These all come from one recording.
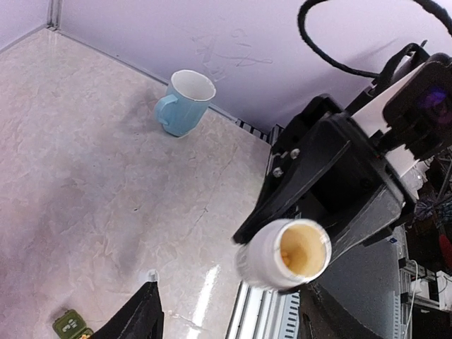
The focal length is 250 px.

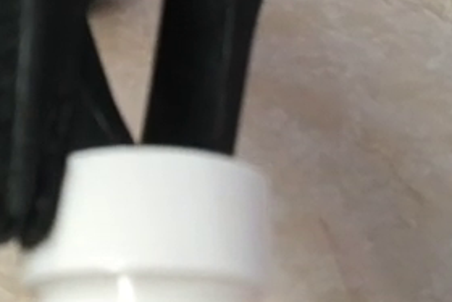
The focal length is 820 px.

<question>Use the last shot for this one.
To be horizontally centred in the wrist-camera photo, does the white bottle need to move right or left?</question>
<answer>right</answer>
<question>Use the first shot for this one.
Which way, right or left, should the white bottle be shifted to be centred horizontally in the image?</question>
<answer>left</answer>
